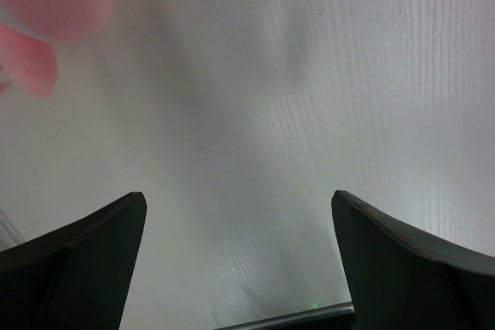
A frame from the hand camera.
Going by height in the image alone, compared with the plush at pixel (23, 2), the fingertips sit lower.
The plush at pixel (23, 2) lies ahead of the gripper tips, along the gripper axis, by 54 mm.
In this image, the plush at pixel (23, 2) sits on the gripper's left.
